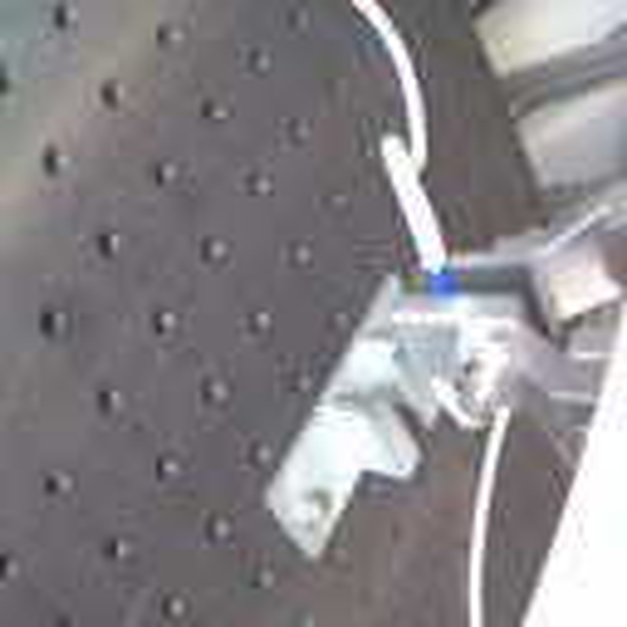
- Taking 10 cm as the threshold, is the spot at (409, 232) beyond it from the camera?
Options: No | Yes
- Yes
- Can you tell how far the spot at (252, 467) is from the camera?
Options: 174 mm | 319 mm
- 174 mm
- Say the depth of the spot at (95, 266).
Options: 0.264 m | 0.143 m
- 0.143 m
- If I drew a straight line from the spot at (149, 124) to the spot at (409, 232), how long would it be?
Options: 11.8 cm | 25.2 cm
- 11.8 cm
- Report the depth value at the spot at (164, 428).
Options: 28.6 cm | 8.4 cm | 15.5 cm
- 15.5 cm
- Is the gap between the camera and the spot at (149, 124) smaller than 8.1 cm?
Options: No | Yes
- No
